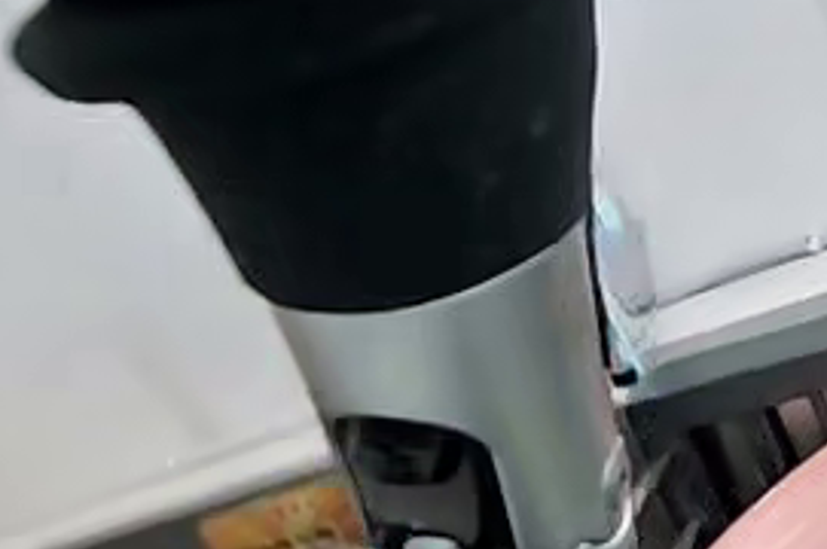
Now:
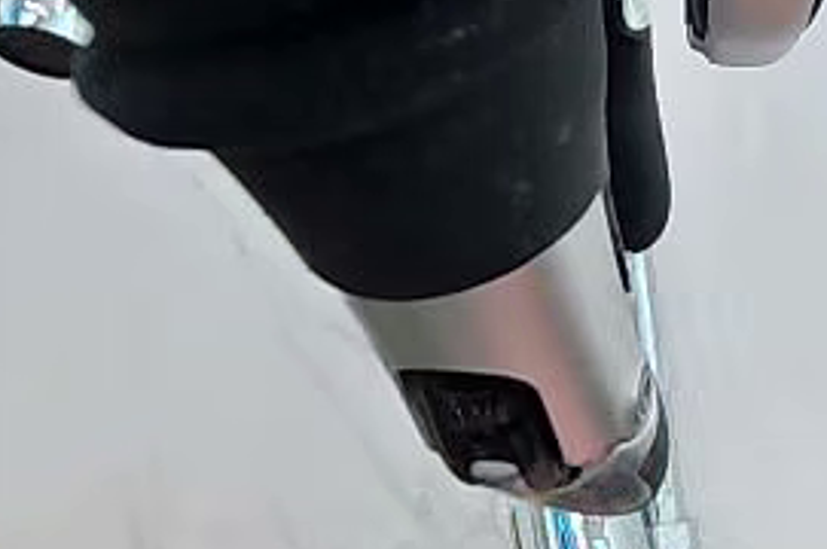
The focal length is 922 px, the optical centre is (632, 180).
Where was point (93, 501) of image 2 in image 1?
[81, 323]
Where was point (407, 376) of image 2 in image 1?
on the gripper
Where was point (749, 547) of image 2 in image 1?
[659, 194]
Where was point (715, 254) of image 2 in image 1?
out of view
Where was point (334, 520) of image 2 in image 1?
hidden
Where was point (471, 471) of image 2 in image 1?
on the gripper
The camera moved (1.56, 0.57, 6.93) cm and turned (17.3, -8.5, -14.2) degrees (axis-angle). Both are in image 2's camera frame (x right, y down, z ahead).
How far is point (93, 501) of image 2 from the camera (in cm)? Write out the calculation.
Same point in image 1: (81, 323)
Lens distortion: small
Without the rotation = (81, 323) rotated by (-17.3, 8.5, 14.2) degrees = (169, 476)
Disparity in x = 169 - 93 = 76 px
Pixels from centre = 169 - 632 = -463 px
Depth = (focal length * move right - pixels from centre * move ahead) / disparity = (922 * 1.56 - (-463) * 6.93) / 76 = (1438.32 - (-3208.59)) / 76 = 4646.91 / 76 = 61.1 cm
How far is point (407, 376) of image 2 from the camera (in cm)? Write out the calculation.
Same point in image 1: it moves with the camera, so can't triangulate
Estimated depth ≈ 7.9 cm
